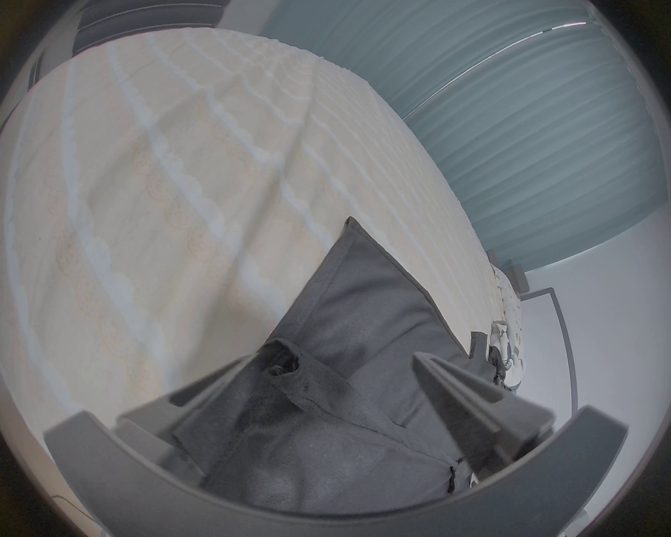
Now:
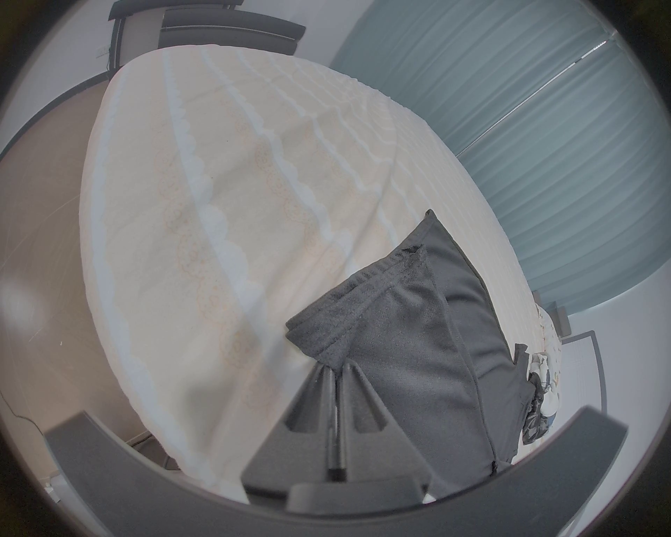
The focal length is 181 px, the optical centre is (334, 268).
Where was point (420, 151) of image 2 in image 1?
[351, 120]
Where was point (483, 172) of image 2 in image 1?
[432, 135]
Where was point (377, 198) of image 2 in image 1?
[244, 238]
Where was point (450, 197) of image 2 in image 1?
[388, 177]
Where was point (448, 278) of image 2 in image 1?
[372, 324]
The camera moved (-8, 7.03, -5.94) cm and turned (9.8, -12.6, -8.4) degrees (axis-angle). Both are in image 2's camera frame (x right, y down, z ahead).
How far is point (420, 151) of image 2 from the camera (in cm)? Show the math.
Match in image 1: (351, 120)
Lens distortion: too large to triangulate
Depth by eye: about 40.1 cm
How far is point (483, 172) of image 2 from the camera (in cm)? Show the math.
Match in image 1: (432, 135)
Lens distortion: too large to triangulate
Depth by eye: about 103.3 cm
